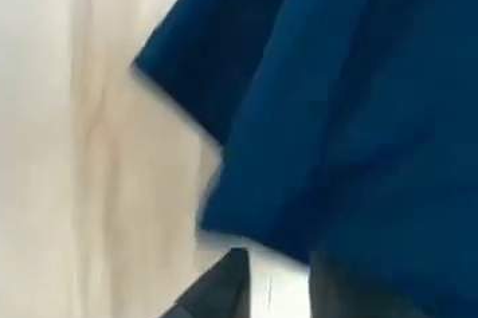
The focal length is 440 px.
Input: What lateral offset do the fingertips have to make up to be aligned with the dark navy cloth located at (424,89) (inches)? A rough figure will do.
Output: About 2 inches to the right.
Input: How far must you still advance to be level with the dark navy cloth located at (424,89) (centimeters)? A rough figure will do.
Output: 5 centimeters or so.
